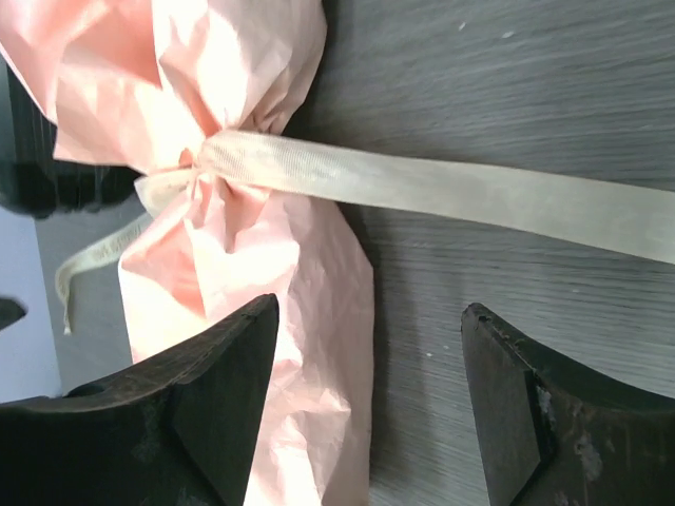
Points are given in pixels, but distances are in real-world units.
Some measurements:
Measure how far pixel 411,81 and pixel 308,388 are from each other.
14.6 cm or so.
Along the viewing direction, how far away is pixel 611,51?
The camera is 15.2 cm from pixel 611,51.
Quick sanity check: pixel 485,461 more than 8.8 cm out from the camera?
Yes
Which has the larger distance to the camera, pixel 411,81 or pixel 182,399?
Pixel 411,81 lies farther out.
